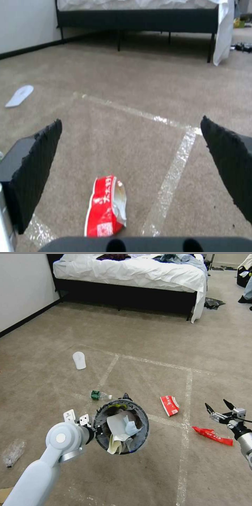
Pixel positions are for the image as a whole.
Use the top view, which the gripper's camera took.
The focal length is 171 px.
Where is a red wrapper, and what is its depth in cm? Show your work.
Location: (106, 206)
Endpoints: (89, 205), (125, 205)
Apparent size = 125 − 89 = 36 px
Actual size ≈ 10.0 cm
Depth = focal length × actual size ÷ apparent size = 171 × 10.0 ÷ 36 = 47.5 cm
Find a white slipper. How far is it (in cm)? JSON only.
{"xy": [19, 95], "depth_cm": 110.6}
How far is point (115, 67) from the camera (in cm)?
151.5
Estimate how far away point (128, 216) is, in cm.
45.4
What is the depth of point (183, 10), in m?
1.536
